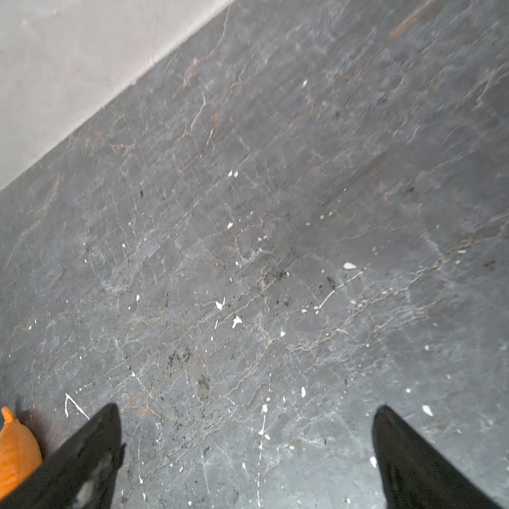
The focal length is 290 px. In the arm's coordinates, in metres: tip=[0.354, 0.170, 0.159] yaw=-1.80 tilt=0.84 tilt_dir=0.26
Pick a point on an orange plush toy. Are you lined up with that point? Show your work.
Orange plush toy: at (15, 458)
Spot straight below the gripper: (332, 368)
Error right in the image ≈ -0.341 m
Error up in the image ≈ -0.100 m
Image right, in the arm's axes = (cos(yaw), sin(yaw)) = (cos(-1.80), sin(-1.80)) = (-0.227, -0.974)
Image up, in the arm's axes = (-sin(yaw), cos(yaw)) = (0.974, -0.227)
Move = error right × image right + error up × image up = -0.341 × (-0.227, -0.974) + (-0.100) × (0.974, -0.227) = (-0.020, 0.355) m
Target = tip + move = (0.354, 0.170) + (-0.020, 0.355) = (0.334, 0.525) m
Distance to move = √((-0.020)² + 0.355²) = 0.356 m
Lined up (within 0.02 m)? 0.356 ≥ 0.02, so no
